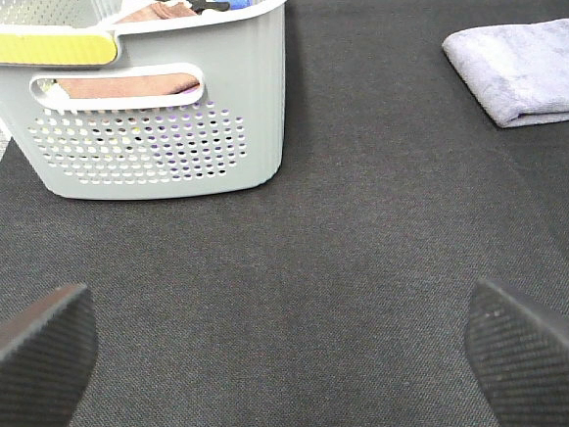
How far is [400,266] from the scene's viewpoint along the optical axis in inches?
15.60

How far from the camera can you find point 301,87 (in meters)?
0.536

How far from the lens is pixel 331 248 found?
408 mm

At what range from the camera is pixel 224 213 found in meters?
0.434

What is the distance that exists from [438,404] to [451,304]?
0.076 m

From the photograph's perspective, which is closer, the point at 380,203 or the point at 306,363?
the point at 306,363

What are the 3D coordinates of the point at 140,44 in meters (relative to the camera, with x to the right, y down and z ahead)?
(-0.090, -0.106, 0.299)

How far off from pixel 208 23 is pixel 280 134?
144 millimetres

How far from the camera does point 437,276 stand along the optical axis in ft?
1.280

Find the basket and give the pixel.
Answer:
(165, 121)

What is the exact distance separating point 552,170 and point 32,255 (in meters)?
0.471

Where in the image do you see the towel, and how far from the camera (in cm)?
[527,68], 50.0 cm

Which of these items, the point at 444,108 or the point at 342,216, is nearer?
the point at 342,216

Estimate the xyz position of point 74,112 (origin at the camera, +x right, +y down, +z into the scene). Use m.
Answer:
(-0.151, -0.073, 0.347)

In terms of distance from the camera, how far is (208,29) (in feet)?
0.971

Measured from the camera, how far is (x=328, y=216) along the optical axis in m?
0.428

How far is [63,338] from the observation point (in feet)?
0.318

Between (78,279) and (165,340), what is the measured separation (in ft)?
0.311

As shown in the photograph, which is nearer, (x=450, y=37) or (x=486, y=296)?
(x=486, y=296)
